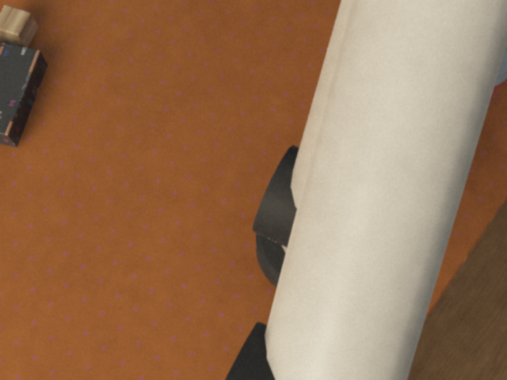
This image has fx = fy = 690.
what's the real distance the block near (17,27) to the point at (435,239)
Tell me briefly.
51.1 cm
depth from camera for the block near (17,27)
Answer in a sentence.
The depth is 62.0 cm.
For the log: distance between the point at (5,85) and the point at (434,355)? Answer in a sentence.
My estimate is 84.8 cm.
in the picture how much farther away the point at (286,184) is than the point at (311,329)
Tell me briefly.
Approximately 23.5 cm.
